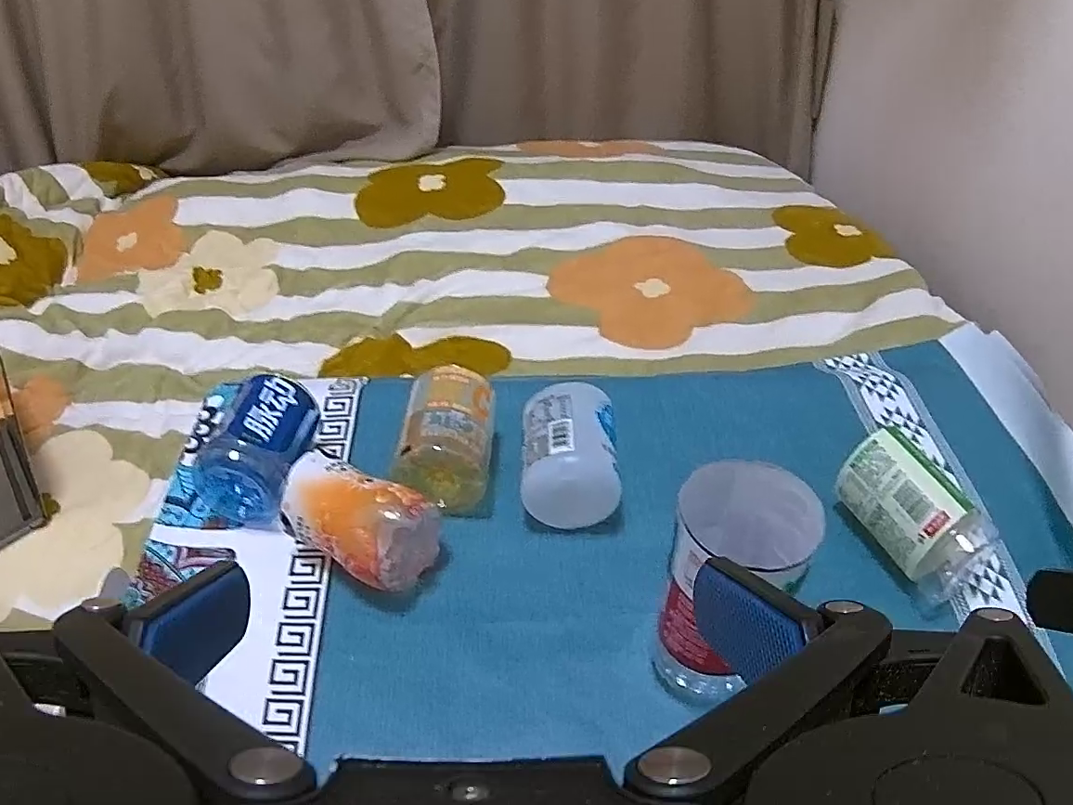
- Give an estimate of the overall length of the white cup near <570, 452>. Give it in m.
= 0.091
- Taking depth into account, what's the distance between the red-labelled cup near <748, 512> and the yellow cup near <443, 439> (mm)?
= 189
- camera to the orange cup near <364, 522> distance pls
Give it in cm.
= 35.9
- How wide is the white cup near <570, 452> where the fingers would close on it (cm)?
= 5.4
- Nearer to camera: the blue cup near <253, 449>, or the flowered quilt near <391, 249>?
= blue cup
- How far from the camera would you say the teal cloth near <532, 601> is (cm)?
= 37.8
